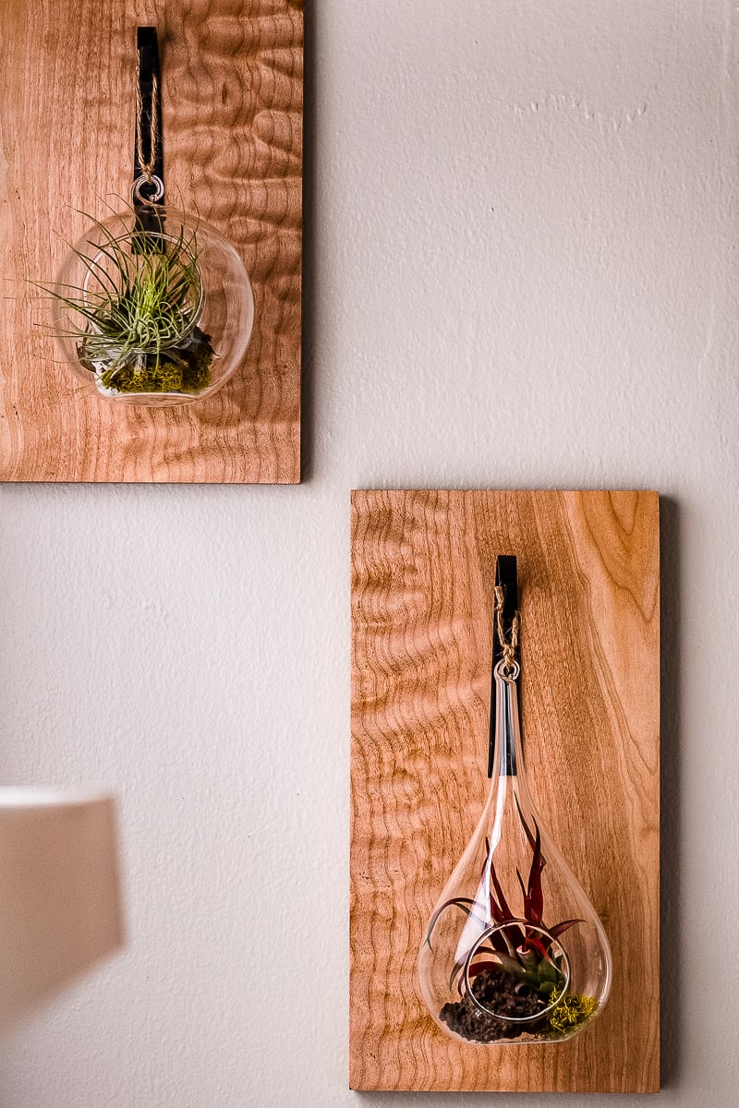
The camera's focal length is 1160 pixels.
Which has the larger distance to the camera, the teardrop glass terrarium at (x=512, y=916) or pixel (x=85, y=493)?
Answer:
Pixel (x=85, y=493).
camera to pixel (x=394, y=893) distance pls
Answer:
67 cm.
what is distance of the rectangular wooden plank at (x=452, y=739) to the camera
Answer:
68 cm.
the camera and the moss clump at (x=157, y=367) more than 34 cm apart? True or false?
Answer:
True.
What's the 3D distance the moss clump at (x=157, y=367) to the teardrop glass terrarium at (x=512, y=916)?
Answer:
35 cm.
